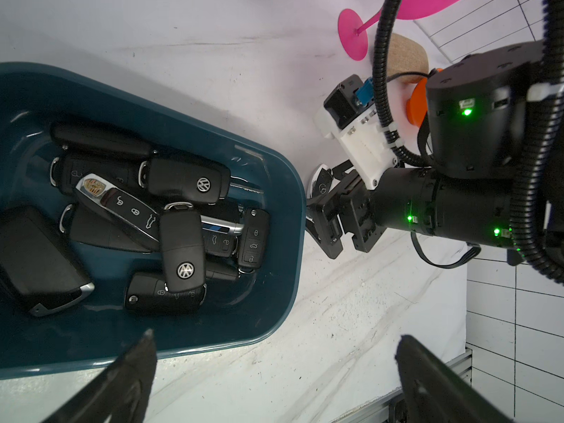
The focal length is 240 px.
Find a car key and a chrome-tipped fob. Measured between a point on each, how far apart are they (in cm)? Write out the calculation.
Car key: at (256, 217), depth: about 26.5 cm
Chrome-tipped fob: at (100, 195), depth: about 17.3 cm
Offset in the image plane: about 11.0 cm
Depth offset = 26.5 - 17.3 = 9.2 cm
Total distance = sqrt(offset in the image plane^2 + depth offset^2) = sqrt(11.0^2 + 9.2^2) = 14.3 cm
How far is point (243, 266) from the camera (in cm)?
25.8
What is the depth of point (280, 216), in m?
0.27
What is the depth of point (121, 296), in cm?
20.5
